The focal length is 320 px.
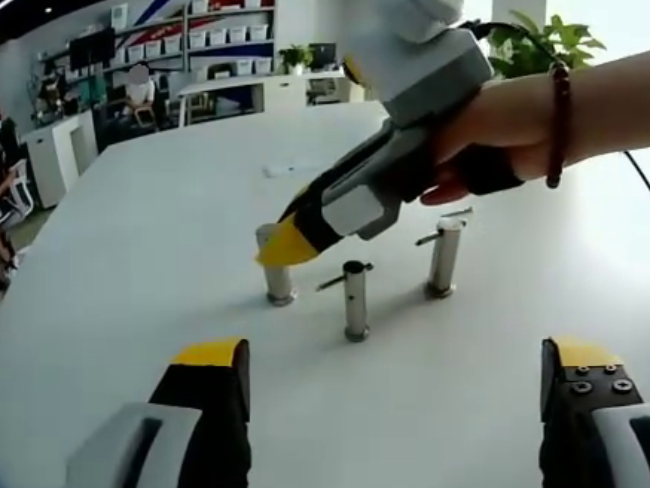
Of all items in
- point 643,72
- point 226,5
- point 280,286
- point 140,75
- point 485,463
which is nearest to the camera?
point 643,72

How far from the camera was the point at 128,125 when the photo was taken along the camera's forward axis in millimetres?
3139

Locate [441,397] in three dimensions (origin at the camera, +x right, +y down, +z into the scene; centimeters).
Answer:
(6.6, 9.8, 16.9)

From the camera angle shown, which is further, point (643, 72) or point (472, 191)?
point (472, 191)

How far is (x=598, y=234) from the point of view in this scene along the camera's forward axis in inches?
11.30

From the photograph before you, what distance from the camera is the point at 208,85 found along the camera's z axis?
9.592 ft

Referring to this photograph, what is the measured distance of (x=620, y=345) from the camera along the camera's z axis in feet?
0.517

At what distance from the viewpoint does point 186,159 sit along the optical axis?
602 mm

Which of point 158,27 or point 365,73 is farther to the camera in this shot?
point 158,27

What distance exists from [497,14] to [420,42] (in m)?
3.094

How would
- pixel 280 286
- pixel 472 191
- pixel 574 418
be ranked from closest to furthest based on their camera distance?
pixel 574 418, pixel 472 191, pixel 280 286

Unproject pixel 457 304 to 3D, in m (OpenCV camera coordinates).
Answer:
(0.105, 0.051, 0.236)

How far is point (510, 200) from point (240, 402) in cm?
42.4

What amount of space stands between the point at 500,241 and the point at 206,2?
17.894ft

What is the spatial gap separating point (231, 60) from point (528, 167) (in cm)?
525.5

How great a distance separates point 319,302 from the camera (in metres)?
0.253

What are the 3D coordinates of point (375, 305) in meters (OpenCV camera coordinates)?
(0.039, 0.049, 0.245)

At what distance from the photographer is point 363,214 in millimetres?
172

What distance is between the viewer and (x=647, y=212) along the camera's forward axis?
31.5cm

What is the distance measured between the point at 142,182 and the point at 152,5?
5448 mm

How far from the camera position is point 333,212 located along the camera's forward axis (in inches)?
6.97

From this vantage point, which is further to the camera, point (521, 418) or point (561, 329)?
point (561, 329)

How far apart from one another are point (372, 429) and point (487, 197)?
1.152 feet
